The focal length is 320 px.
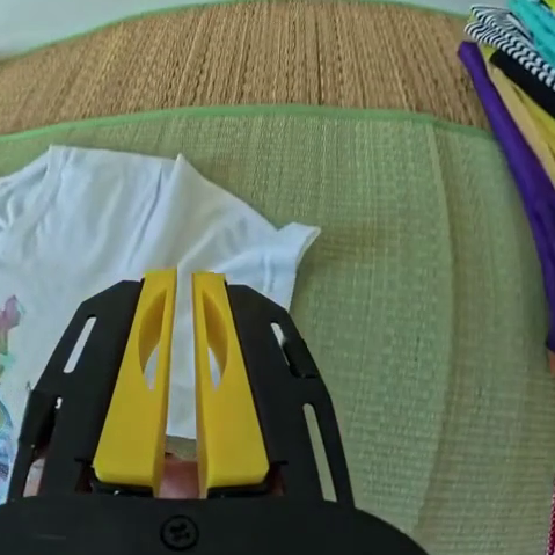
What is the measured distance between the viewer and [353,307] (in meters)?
0.278

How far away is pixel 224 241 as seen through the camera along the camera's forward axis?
0.962 ft

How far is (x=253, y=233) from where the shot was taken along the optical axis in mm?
296

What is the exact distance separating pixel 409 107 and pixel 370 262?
0.663 ft

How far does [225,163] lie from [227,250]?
0.337ft

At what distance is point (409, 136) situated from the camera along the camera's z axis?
329 mm

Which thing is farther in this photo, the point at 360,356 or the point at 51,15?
the point at 51,15

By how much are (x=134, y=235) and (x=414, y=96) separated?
35.9 cm

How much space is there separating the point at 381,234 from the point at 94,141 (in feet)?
1.187

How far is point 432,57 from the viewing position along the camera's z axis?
370mm

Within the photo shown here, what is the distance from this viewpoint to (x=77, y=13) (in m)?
0.406

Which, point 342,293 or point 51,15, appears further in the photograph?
point 51,15

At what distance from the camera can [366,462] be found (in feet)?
0.786

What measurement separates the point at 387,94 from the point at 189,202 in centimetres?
26.7

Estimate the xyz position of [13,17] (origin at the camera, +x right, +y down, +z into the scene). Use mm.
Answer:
(-484, -551, 376)

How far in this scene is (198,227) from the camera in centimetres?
29.6

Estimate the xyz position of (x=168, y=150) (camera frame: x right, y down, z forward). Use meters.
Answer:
(-0.118, -0.148, 0.340)

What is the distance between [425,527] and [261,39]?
579mm

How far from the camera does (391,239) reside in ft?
0.969

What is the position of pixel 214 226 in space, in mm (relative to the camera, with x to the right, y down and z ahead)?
(-57, -48, 298)
